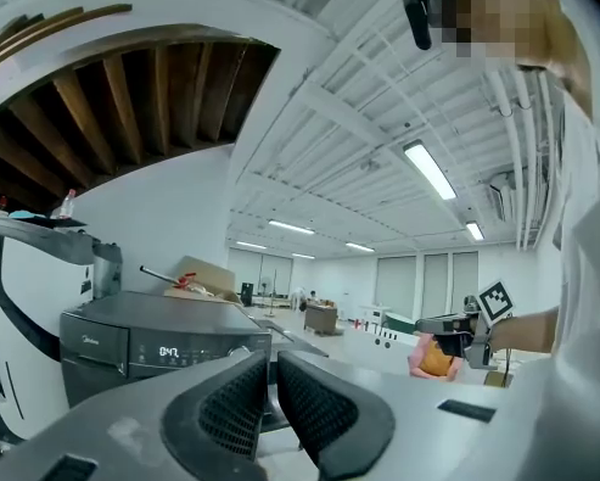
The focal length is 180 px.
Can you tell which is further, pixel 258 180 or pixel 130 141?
pixel 258 180

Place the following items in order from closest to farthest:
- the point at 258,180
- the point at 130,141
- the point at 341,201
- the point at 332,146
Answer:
the point at 130,141 < the point at 332,146 < the point at 258,180 < the point at 341,201

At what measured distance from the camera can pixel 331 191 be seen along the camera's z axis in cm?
306.4

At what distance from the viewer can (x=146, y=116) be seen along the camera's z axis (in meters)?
0.950

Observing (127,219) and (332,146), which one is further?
(332,146)

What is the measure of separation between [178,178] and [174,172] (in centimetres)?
7.6

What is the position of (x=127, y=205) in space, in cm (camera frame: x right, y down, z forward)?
(-158.3, -38.5, 126.2)

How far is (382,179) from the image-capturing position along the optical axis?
253.9cm

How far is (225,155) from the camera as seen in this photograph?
193.5cm

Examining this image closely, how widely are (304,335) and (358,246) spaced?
289.2cm

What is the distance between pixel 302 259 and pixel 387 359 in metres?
4.514

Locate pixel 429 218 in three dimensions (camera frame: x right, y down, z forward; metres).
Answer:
(2.585, -0.478, 3.429)

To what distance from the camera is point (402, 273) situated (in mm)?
5505

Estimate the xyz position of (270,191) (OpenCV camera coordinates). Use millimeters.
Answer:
(-444, -775, 2848)

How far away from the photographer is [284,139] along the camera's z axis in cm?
198.9

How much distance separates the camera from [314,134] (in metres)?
1.891

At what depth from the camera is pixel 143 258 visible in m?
1.319

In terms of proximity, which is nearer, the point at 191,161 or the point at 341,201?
the point at 191,161

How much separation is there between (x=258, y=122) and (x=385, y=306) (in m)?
5.947

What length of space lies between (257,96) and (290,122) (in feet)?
1.906

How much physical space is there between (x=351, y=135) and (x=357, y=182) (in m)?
0.917

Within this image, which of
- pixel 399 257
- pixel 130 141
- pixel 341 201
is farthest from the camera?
pixel 399 257

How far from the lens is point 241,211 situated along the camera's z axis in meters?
4.223
